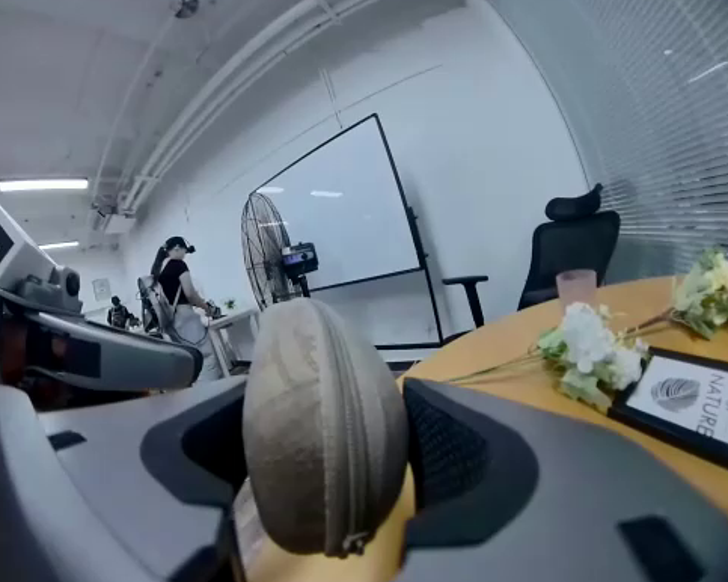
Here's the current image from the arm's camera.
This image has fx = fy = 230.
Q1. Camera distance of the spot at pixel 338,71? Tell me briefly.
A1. The spot at pixel 338,71 has a depth from the camera of 136.6 cm.

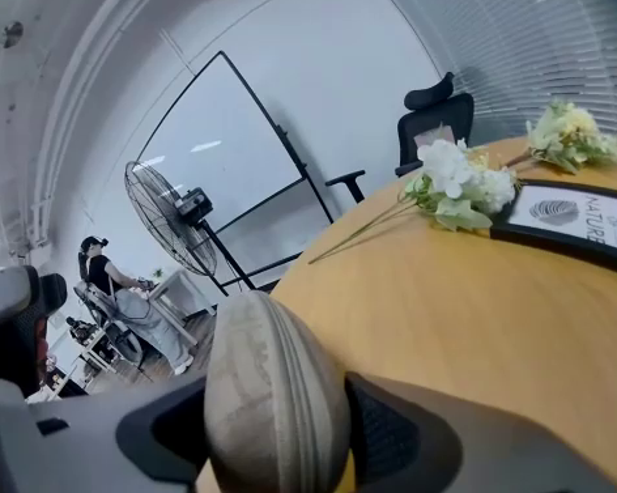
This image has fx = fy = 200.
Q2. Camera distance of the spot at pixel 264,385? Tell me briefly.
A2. The spot at pixel 264,385 has a depth from the camera of 5.6 cm.

